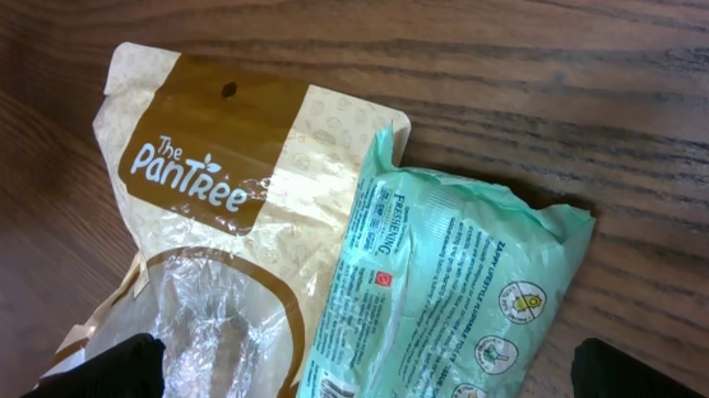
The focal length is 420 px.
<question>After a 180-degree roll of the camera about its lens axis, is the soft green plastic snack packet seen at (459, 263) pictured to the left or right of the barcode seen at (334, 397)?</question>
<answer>left</answer>
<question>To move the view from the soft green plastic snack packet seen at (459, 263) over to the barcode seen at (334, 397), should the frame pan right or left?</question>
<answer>left</answer>
